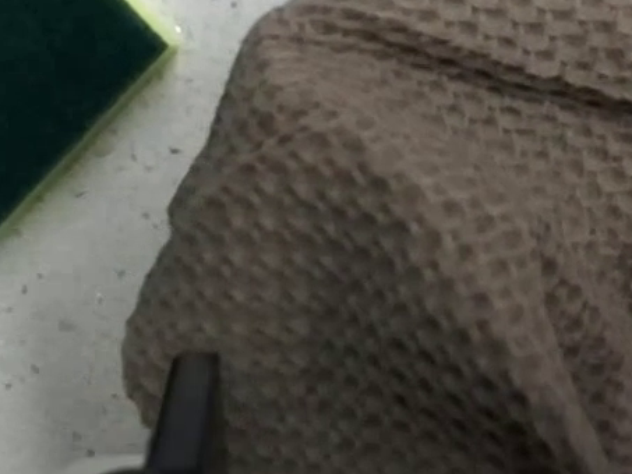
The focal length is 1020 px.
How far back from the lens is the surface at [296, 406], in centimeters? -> 17.7 centimeters
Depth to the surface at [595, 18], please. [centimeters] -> 19.5 centimeters
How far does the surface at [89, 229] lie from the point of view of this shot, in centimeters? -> 26.9 centimeters
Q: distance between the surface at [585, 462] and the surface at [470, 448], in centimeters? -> 1.8 centimeters
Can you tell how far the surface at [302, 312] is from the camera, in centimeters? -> 17.2 centimeters
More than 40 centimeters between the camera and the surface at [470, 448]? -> No
